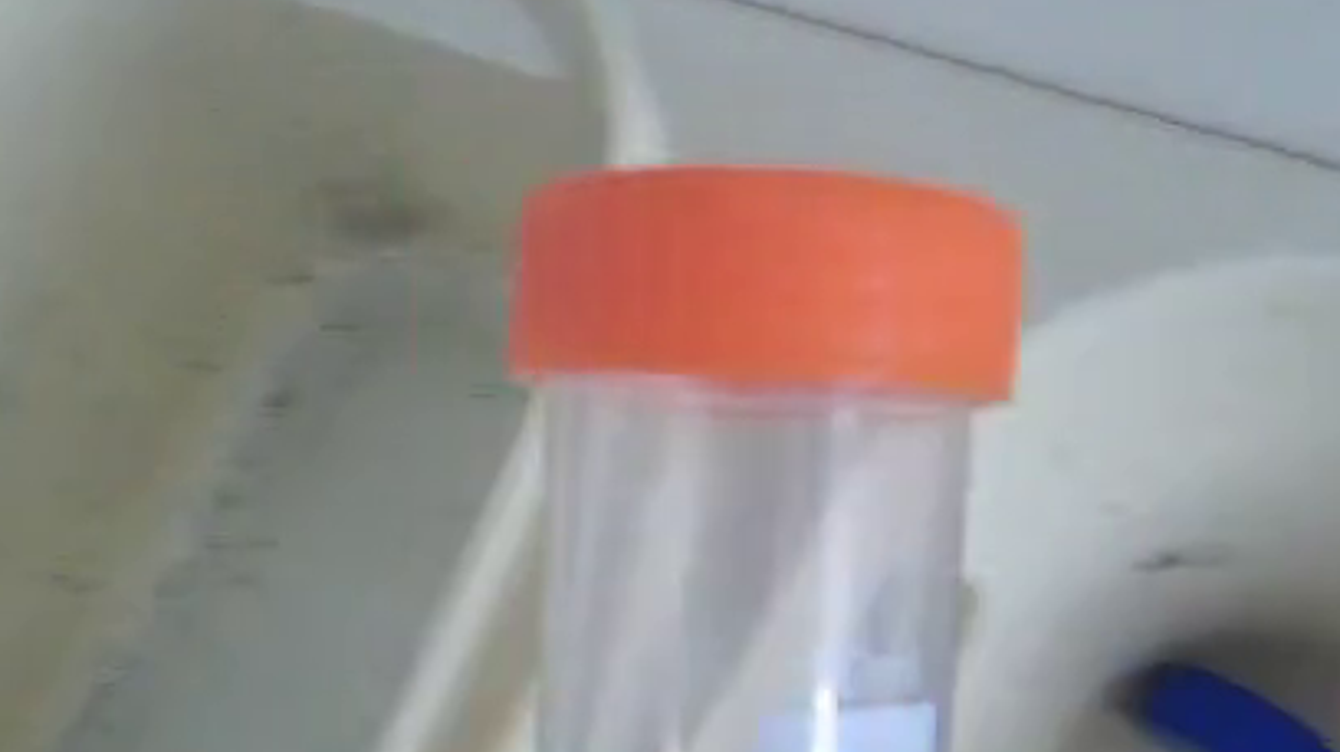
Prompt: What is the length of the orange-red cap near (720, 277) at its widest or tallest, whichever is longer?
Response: Tip to tip, the orange-red cap near (720, 277) measures about 1.2 inches.

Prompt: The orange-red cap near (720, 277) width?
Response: For the orange-red cap near (720, 277), the width is 0.5 inches.

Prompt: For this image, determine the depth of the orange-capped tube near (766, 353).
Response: The distance from the camera to the orange-capped tube near (766, 353) comes out to 3.5 inches.

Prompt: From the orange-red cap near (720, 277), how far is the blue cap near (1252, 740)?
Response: The segment joining the orange-red cap near (720, 277) and the blue cap near (1252, 740) has a length of 8.1 inches.

